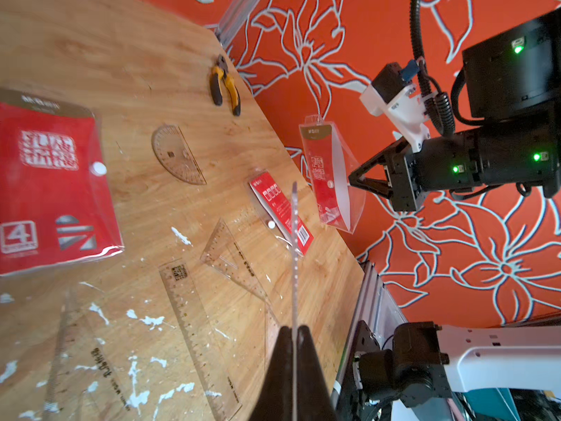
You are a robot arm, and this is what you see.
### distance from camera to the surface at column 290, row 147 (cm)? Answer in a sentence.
The surface at column 290, row 147 sits 68.1 cm from the camera.

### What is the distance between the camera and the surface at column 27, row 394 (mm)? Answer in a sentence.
Along the camera's viewing axis, the surface at column 27, row 394 is 167 mm out.

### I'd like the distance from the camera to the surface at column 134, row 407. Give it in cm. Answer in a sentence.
The camera sees the surface at column 134, row 407 at a depth of 20.0 cm.

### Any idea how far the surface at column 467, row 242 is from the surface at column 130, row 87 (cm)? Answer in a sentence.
The distance of the surface at column 467, row 242 from the surface at column 130, row 87 is about 72.8 cm.

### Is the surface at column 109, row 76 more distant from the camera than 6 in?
yes

